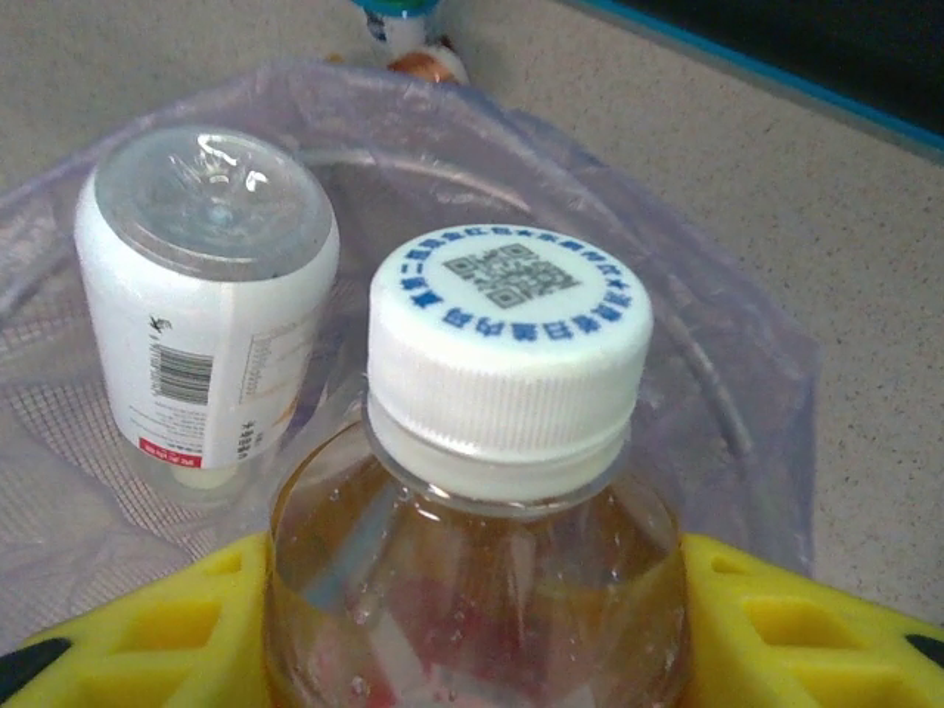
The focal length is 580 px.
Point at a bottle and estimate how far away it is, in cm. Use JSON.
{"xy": [208, 247], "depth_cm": 14.1}
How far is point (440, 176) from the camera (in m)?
0.175
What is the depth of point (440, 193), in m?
0.180
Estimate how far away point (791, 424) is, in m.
0.132
